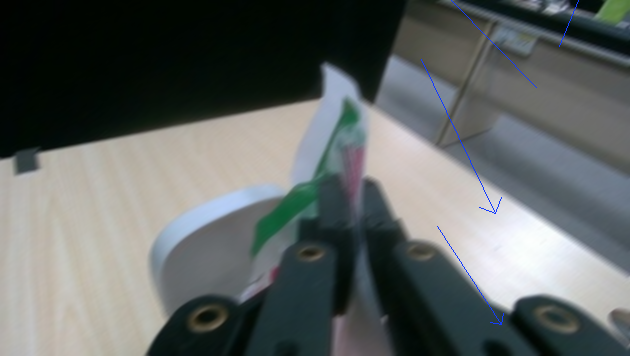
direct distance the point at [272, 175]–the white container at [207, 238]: 30.8 cm.
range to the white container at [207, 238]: 13.3 cm.
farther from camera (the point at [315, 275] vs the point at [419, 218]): The point at [419, 218].
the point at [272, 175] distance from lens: 43.9 cm.
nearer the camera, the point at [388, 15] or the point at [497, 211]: The point at [497, 211].
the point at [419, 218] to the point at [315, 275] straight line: 38.1 cm.
